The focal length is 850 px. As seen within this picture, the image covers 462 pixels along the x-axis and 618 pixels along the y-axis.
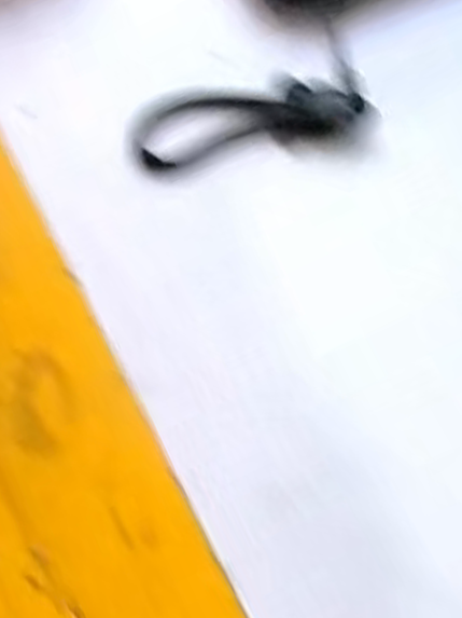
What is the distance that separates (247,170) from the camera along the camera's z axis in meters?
0.30

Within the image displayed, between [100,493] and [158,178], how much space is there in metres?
0.11

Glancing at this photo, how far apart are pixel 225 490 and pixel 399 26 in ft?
0.58

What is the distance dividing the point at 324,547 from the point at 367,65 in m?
0.17

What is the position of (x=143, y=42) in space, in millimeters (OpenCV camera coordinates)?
(-32, -98, 306)

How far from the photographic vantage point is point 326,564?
276 mm

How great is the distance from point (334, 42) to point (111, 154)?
0.300 feet

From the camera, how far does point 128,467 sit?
0.27 metres

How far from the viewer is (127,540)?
10.47 inches

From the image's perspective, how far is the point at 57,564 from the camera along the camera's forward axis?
263mm

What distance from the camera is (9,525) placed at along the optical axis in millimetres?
264

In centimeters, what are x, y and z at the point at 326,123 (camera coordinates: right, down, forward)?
(3.4, -6.7, 30.6)

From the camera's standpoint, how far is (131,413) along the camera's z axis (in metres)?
0.28

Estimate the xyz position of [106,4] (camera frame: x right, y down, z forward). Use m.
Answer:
(-0.046, -0.113, 0.308)

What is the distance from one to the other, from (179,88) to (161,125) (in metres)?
0.02

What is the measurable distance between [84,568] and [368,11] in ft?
0.72

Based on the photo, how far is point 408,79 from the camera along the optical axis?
31.4cm

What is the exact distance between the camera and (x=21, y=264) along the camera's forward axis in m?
0.28
